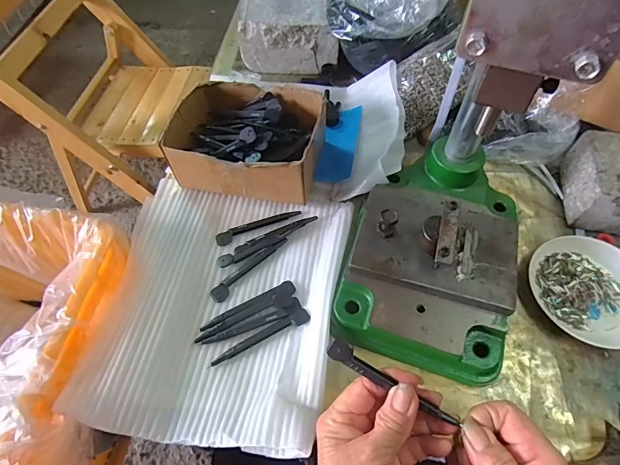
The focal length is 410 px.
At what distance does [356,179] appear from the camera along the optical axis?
1.555ft

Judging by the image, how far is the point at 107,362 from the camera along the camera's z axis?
35.8 centimetres

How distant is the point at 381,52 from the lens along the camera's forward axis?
1.800 ft

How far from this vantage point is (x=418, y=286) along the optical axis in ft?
1.237

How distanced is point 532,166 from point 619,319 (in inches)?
8.00

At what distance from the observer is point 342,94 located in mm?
574

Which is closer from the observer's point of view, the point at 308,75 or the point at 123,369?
the point at 123,369

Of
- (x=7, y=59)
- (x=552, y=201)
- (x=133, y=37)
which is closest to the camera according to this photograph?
(x=552, y=201)

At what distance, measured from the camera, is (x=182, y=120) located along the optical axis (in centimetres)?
47.5

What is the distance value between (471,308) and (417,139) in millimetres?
258

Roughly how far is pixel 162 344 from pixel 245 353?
76mm

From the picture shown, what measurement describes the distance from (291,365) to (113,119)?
2.625 feet

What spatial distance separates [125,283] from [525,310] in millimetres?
404

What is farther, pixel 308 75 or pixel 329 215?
pixel 308 75

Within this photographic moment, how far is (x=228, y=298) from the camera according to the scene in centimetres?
41.6

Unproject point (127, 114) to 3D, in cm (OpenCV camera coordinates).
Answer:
(-41.6, -26.9, 94.1)

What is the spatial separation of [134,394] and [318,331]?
16.6cm

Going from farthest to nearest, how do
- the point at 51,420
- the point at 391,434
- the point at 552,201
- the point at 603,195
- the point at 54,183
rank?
the point at 54,183
the point at 552,201
the point at 603,195
the point at 51,420
the point at 391,434

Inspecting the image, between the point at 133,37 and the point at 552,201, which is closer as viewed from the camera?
the point at 552,201

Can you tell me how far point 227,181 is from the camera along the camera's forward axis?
46.0 centimetres

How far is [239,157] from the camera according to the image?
18.04 inches

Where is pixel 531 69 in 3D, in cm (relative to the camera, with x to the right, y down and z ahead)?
(11.9, -8.8, 22.2)

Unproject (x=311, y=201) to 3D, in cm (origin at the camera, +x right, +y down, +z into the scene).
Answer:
(0.1, -3.6, 47.8)
